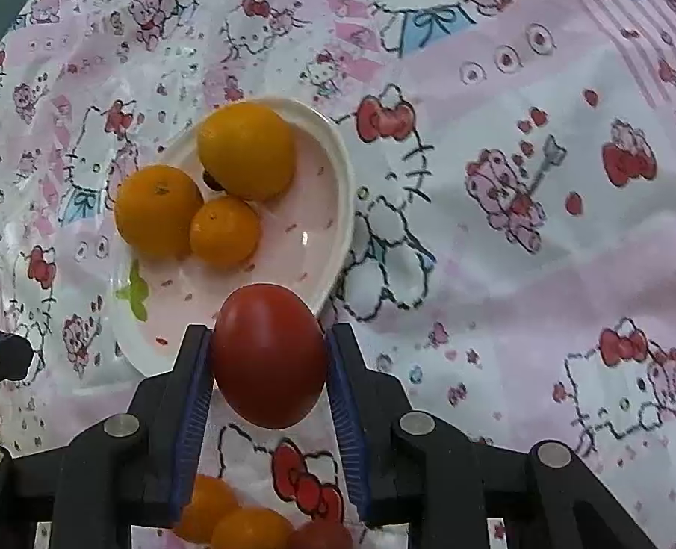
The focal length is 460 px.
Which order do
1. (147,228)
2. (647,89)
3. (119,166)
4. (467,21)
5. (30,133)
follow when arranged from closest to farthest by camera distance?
(647,89) → (467,21) → (147,228) → (119,166) → (30,133)

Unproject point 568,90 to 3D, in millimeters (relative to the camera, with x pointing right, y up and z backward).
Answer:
(118, 86, -195)

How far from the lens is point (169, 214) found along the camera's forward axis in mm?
280

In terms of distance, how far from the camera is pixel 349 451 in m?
0.084

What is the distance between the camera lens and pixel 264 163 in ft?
0.848

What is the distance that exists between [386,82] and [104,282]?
25.5cm

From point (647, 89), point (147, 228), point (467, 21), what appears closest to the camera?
point (647, 89)

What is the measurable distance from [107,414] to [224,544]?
0.150 m

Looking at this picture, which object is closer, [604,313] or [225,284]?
[604,313]

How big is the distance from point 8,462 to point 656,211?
9.44 inches

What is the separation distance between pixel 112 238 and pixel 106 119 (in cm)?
14.2

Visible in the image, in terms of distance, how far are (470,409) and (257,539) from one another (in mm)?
118

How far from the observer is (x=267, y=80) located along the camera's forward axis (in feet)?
1.028

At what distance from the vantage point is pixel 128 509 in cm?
6.3

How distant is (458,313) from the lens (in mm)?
214

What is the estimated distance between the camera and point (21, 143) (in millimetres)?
430

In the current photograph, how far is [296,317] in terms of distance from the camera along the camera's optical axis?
0.114 meters

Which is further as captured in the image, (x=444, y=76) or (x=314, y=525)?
(x=444, y=76)

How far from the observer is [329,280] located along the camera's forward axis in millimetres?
221

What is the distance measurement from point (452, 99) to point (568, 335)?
13.5cm

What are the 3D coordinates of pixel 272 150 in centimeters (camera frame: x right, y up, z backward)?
(-3.7, 7.1, -25.7)

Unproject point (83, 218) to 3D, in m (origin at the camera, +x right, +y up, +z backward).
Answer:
(-0.220, 0.045, -0.355)

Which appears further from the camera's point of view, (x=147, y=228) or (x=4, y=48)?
(x=4, y=48)
